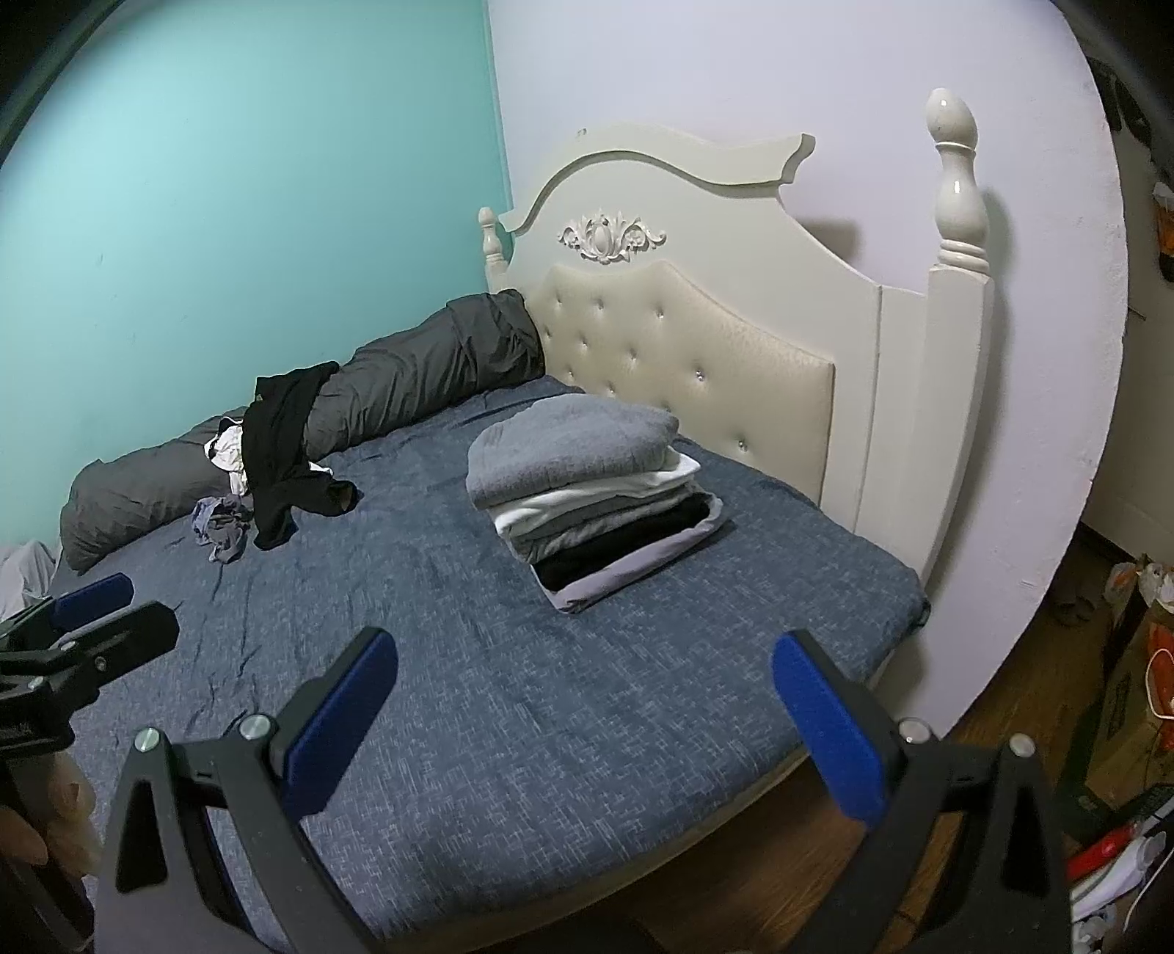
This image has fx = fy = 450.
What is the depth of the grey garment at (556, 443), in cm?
55.4
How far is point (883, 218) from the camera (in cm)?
40.7
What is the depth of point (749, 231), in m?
0.519
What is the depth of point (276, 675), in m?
0.479
